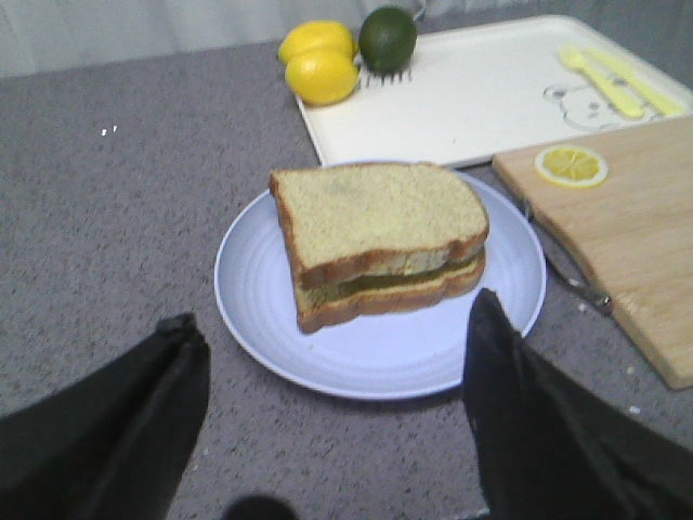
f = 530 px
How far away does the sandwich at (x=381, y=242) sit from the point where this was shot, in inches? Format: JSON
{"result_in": 13.1}

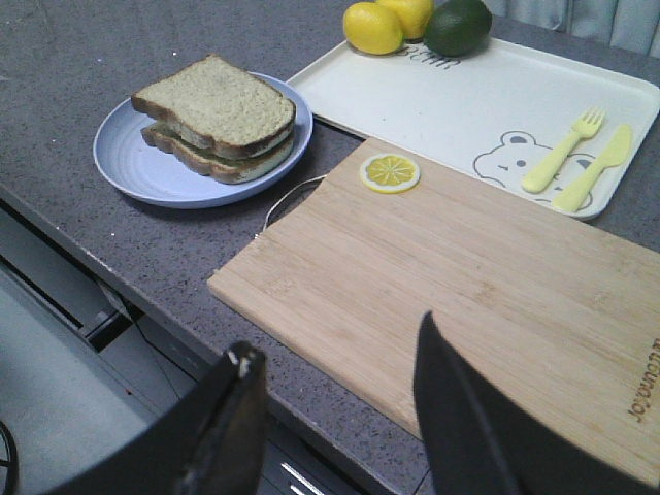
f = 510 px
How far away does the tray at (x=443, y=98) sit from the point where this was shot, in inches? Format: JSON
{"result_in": 23.7}

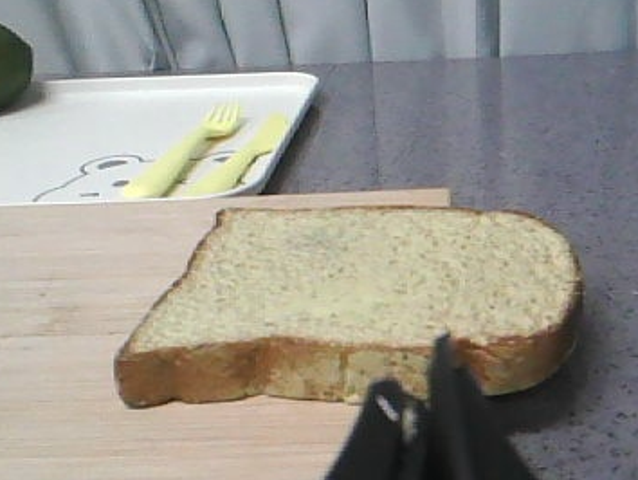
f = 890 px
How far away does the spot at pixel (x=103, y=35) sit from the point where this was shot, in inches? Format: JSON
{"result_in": 31.5}

